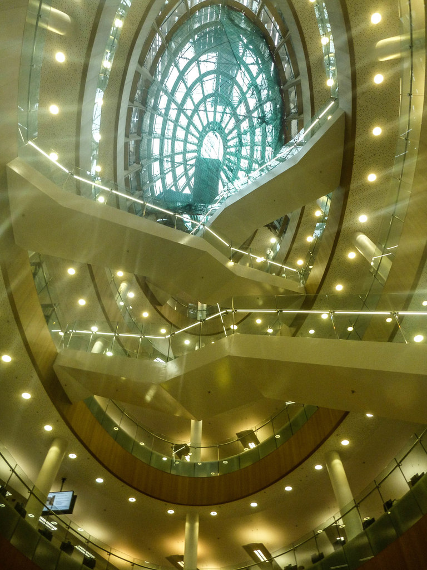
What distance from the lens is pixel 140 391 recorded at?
36.4ft

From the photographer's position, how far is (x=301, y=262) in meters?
17.8

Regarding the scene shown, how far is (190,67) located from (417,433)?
2721 centimetres

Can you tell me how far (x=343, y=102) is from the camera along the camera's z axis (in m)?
12.9

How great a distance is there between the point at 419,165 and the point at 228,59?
2332cm

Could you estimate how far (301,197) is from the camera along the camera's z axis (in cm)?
1502

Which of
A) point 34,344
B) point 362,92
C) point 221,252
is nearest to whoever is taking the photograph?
point 34,344

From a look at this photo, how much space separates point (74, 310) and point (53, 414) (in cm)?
595

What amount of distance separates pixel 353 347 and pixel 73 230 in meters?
8.06

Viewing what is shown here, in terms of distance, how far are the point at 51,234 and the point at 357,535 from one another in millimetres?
10399

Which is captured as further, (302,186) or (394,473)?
(302,186)

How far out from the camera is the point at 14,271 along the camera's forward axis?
9.72 metres

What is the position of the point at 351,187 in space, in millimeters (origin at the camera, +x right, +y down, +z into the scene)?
(4807, -3395, 13711)

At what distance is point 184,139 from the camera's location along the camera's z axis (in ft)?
94.6

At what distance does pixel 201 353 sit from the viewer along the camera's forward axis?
32.3ft

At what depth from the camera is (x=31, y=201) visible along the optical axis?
32.5 feet

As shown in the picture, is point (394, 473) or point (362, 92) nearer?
point (394, 473)

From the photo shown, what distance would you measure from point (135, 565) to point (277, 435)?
5.99 meters

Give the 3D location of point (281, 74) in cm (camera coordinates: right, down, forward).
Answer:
(388, -1207, 2261)

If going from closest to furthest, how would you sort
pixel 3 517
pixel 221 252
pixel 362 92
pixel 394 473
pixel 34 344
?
pixel 3 517
pixel 394 473
pixel 34 344
pixel 362 92
pixel 221 252

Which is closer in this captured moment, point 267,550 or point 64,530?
point 64,530

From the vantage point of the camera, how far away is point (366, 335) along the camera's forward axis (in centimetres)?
870

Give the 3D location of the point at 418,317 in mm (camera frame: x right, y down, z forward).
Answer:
(4175, 661, 8008)
